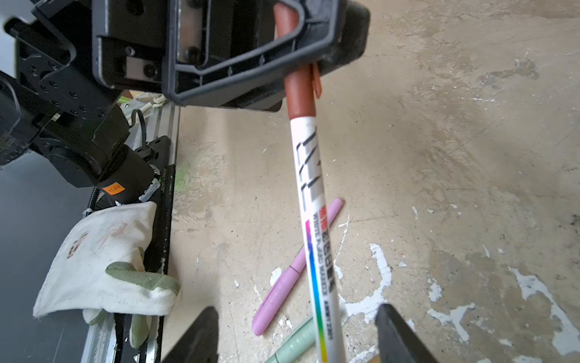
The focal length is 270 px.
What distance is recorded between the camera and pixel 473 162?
0.255 m

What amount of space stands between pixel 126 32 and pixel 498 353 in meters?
0.271

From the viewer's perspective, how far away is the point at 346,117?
1.139ft

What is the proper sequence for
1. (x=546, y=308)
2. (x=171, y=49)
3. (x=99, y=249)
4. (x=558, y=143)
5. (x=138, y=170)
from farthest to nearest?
(x=138, y=170), (x=99, y=249), (x=558, y=143), (x=546, y=308), (x=171, y=49)

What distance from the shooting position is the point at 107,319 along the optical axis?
11.96 inches

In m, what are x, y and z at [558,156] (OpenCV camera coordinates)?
(0.234, -0.020, 0.230)

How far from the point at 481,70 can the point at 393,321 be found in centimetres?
33.7

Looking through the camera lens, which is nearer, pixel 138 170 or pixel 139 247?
pixel 139 247

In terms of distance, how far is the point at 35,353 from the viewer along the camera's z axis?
0.318 meters

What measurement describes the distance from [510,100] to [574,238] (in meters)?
0.144

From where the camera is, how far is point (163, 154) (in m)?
0.431

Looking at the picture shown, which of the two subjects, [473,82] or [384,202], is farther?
[473,82]

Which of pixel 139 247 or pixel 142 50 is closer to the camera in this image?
pixel 142 50

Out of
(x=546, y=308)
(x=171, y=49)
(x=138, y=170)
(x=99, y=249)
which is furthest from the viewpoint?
(x=138, y=170)

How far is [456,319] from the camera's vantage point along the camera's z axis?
19.9cm

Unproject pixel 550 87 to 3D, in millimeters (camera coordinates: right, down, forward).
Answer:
(266, -90, 267)

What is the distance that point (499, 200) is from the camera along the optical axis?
23.0 cm

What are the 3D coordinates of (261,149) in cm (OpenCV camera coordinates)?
(-3.9, -4.2, 37.2)

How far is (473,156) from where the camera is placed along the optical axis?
0.258 m

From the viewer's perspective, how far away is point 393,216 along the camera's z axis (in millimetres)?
255

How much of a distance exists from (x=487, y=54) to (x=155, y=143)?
0.494 meters

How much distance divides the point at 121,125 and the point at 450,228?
14.69 inches

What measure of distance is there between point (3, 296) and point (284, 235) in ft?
1.371
